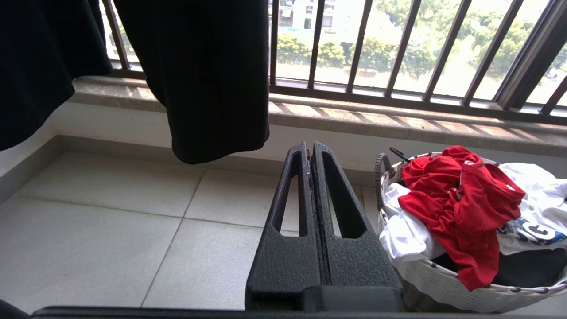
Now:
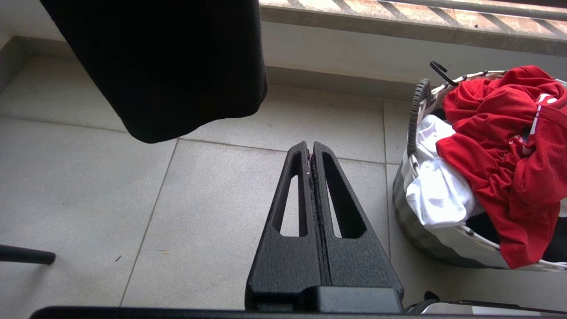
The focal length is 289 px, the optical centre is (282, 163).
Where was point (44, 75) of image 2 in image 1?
[73, 165]
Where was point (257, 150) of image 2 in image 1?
[253, 228]
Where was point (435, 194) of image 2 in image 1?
[400, 234]
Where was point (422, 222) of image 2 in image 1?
[394, 257]
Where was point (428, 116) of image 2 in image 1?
[391, 184]
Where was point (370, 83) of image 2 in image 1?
[349, 173]
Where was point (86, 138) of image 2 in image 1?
[99, 216]
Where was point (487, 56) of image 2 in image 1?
[437, 149]
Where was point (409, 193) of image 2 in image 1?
[381, 237]
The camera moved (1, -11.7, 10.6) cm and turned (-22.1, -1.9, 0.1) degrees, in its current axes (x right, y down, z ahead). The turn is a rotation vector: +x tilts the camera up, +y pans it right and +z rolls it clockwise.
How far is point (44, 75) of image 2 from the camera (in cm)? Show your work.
In image 1: (73, 165)
Lens distortion: small
With the camera's turn undone = (73, 165) rotated by (22.1, 1.9, -0.1) degrees = (72, 50)
Parallax in x = 72 - 44 = 28 px
Pixels from centre = 72 - 282 = -210 px
Depth = (focal length × move right - pixels from centre × move ahead) / parallax = (289 × 1 - (-210) × 10.6) / 28 = (289 - (-2226)) / 28 = 2515 / 28 = 89.8 cm
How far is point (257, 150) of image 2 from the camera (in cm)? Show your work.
In image 1: (253, 228)
Lens distortion: small
With the camera's turn undone = (253, 228) rotated by (22.1, 1.9, -0.1) degrees = (263, 115)
Parallax in y = 115 - 150 = -35 px
Pixels from centre = 115 - 163 = -48 px
Depth = (focal length × move down - pixels from centre × move ahead) / parallax = (289 × (-11.7) - (-48) × 10.6) / (-35) = (-3381.3 - (-508.8)) / (-35) = -2872.5 / (-35) = 82.1 cm
